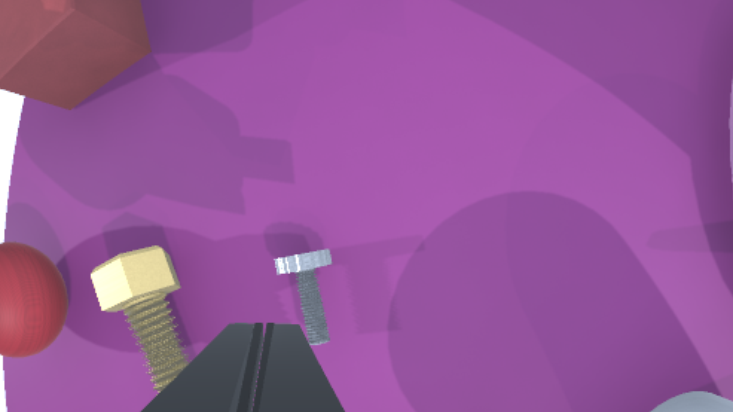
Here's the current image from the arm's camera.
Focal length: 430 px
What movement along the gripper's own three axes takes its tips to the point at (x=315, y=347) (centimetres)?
Right by 1.3 centimetres, then down by 3.6 centimetres, then forward by 4.7 centimetres
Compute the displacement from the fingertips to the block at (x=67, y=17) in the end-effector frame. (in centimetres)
Left by 8.4 centimetres, then up by 8.9 centimetres, then forward by 6.4 centimetres
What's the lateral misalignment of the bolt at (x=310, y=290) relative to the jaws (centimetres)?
Right by 1.1 centimetres
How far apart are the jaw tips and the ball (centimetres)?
12.7 centimetres
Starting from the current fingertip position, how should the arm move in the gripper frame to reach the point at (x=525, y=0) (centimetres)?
Right by 9.3 centimetres, then up by 9.4 centimetres, then forward by 6.1 centimetres
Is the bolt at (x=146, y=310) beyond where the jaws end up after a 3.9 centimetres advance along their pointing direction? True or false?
True
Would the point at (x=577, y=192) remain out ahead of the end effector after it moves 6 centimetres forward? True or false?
False
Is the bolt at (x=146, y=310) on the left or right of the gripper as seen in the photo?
Left
